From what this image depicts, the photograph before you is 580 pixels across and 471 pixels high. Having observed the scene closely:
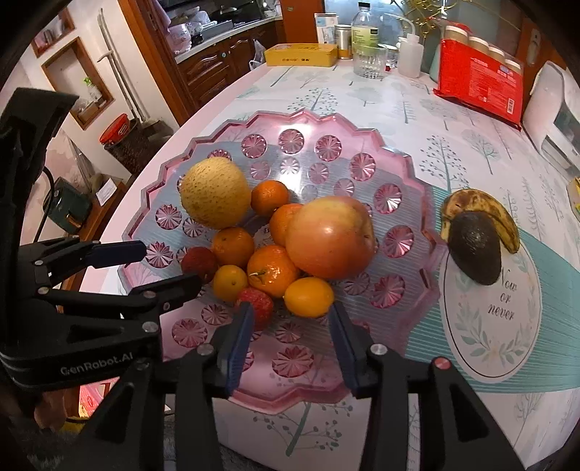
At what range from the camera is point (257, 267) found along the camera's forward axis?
174 mm

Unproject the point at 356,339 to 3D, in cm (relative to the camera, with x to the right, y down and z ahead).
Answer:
(2.8, 3.8, 8.6)

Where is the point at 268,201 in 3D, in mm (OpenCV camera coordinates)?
(-21, -46, 206)

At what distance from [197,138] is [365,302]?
241mm

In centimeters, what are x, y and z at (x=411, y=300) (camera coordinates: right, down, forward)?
(7.9, 3.4, 12.8)

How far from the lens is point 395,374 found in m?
0.062

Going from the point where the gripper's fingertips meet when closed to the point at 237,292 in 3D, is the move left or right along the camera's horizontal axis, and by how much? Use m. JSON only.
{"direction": "left", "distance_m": 0.043}

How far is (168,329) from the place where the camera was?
0.487 feet

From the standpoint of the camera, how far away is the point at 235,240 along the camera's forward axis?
7.51 inches

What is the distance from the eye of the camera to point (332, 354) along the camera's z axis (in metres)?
0.134

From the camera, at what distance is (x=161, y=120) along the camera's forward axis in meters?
1.023

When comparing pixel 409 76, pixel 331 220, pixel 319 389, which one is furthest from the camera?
pixel 409 76

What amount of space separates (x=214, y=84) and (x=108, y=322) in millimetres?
1582

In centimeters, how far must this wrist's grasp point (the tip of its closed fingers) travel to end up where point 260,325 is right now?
3.9

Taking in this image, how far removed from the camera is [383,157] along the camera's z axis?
0.181 metres

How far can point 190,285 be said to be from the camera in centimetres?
13.2

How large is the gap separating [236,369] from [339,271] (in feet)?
0.314

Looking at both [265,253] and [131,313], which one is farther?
[265,253]

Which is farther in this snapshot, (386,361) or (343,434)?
(343,434)

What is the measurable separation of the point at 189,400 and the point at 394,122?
15.93 inches

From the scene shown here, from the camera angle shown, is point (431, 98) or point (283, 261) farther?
point (431, 98)

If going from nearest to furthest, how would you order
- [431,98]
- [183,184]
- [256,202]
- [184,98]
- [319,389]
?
[319,389] → [183,184] → [256,202] → [431,98] → [184,98]

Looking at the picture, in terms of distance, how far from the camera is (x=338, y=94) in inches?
13.47

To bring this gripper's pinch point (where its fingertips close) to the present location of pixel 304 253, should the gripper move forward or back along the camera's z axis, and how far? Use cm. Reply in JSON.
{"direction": "forward", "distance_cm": 2.2}

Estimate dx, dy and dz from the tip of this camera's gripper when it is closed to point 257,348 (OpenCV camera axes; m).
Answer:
(-0.026, 0.037, 0.024)

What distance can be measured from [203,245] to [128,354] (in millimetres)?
163

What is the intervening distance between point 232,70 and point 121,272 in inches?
65.96
